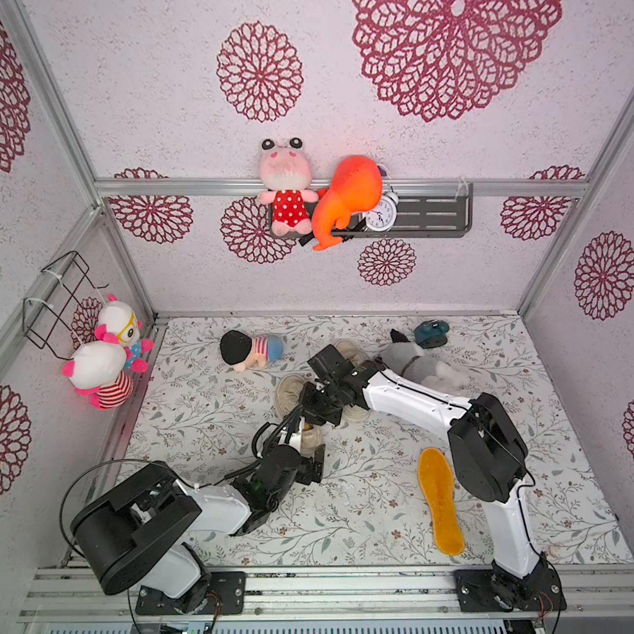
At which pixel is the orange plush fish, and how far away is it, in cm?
(356, 185), 84.4 cm
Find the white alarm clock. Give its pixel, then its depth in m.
(380, 220), 0.919 m
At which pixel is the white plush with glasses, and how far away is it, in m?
(117, 322), 0.954 m
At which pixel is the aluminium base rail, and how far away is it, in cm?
(529, 591), 65.0 cm
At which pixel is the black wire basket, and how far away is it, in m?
(49, 317), 0.771 m
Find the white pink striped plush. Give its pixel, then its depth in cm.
(96, 371), 86.5 cm
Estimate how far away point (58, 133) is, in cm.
83.0
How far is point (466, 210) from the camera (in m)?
0.942
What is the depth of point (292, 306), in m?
1.265
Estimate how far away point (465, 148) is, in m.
0.898
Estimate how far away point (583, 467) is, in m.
0.922
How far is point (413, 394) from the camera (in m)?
0.613
